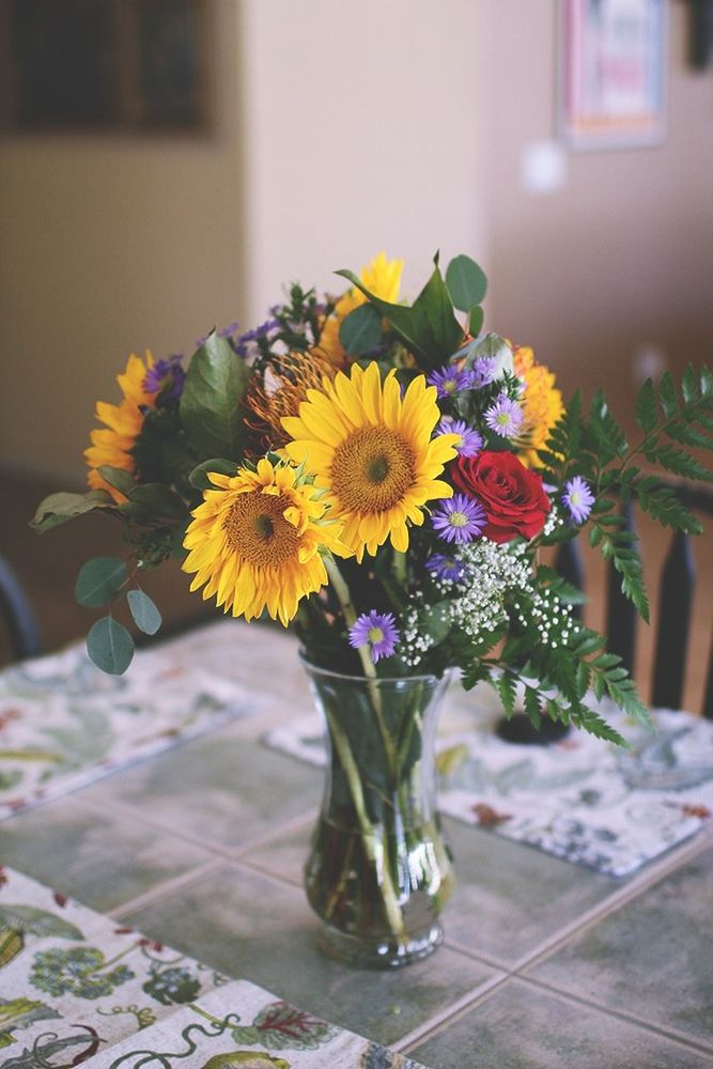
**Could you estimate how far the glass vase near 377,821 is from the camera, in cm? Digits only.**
146.2

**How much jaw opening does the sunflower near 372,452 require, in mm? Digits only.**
120

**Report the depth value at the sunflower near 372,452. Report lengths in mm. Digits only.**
1326

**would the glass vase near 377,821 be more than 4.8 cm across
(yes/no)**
yes

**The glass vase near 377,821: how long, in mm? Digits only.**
204

